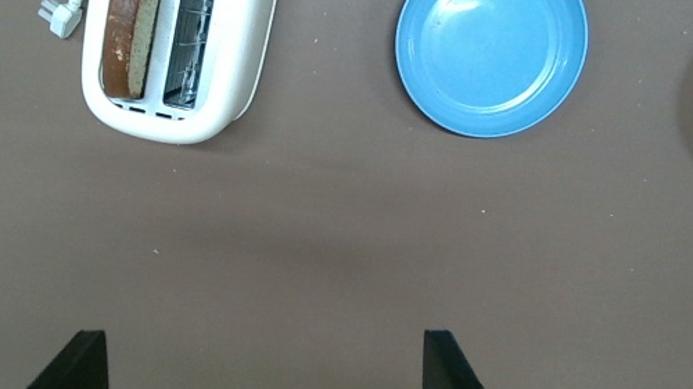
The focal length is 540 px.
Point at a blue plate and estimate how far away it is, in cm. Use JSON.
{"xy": [492, 22], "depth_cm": 56.0}
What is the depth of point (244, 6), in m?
0.416
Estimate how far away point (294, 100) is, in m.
0.589
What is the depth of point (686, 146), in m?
0.590
